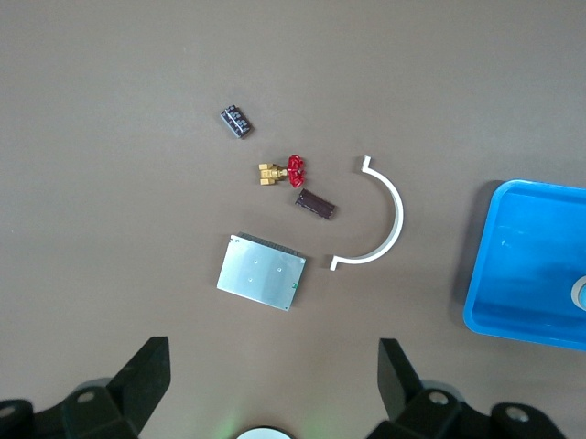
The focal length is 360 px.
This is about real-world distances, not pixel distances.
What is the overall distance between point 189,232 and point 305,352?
30.5cm

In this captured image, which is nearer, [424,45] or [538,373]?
[424,45]

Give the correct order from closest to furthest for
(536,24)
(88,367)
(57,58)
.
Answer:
(536,24), (57,58), (88,367)

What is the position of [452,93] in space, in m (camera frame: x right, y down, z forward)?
(0.250, -0.207, 0.563)

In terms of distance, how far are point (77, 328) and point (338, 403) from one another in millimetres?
519

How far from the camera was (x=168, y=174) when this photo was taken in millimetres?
614

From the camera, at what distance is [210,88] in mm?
584

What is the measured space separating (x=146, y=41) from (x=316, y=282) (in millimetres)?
494

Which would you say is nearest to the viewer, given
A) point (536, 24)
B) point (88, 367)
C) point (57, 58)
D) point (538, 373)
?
point (536, 24)

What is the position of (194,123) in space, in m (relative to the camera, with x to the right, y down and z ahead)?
(-0.171, -0.168, 0.596)

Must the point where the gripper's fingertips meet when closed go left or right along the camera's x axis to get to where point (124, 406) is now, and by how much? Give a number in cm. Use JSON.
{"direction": "left", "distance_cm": 4.5}

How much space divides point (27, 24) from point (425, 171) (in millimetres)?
703

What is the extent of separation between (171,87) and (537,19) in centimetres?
58.4

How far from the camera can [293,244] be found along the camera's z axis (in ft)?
2.04

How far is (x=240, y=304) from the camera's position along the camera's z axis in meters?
0.65

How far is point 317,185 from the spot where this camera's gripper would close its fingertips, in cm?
45.7

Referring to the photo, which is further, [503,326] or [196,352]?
[196,352]

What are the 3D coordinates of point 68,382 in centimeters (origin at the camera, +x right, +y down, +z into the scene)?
(-45.2, 31.6, 69.7)

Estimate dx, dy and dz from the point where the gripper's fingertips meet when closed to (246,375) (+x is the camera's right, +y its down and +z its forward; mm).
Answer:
(-83, 227, 506)

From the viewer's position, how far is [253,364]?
2.185 ft

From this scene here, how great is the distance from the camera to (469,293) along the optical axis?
58.6cm

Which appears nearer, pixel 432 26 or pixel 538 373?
pixel 432 26

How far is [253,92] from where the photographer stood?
1.908 feet

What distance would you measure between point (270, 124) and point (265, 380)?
18.50 inches

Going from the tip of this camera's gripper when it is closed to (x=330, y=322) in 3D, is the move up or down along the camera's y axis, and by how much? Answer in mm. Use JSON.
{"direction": "down", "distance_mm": 117}

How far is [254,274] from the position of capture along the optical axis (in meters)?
0.60

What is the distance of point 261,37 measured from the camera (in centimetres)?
56.6
